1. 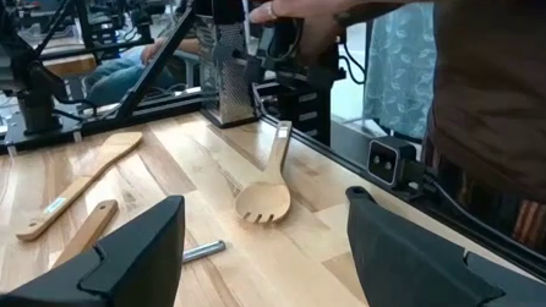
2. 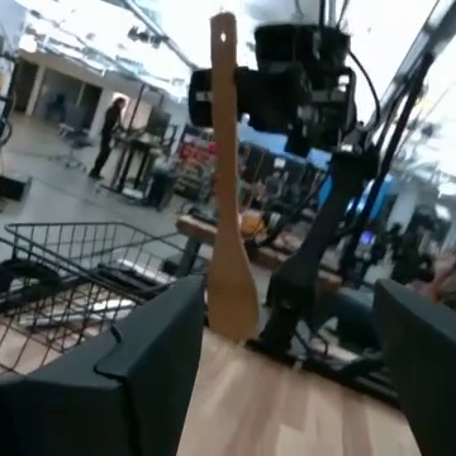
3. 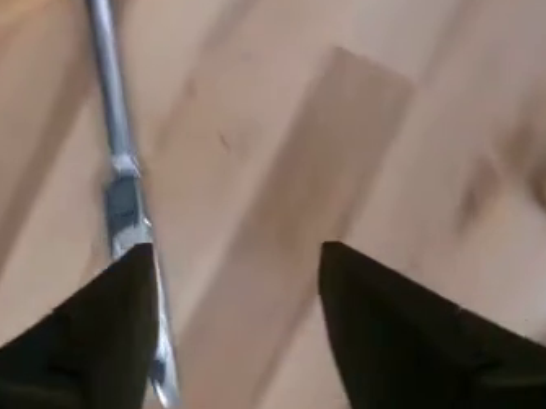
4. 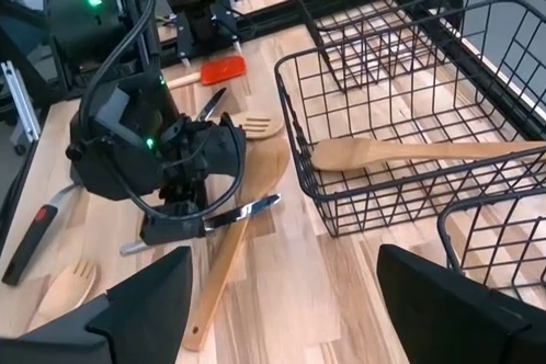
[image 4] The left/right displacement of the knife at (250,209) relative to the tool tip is 0.8 inches left.
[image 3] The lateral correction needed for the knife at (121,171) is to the left.
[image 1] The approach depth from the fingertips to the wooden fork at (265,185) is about 13.4 inches.
